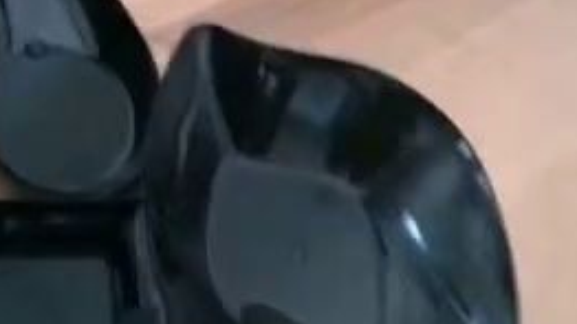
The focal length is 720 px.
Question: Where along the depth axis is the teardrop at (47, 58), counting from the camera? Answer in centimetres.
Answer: 17.5

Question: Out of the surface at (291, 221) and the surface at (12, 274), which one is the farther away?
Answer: surface at (291, 221)

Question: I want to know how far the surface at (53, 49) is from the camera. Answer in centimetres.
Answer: 17.7

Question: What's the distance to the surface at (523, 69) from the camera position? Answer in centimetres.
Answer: 24.7

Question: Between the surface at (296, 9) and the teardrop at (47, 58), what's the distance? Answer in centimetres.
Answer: 8.2

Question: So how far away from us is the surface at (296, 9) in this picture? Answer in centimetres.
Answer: 22.5

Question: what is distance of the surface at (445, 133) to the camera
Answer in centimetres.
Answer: 18.0

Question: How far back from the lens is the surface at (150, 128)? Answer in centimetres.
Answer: 16.8

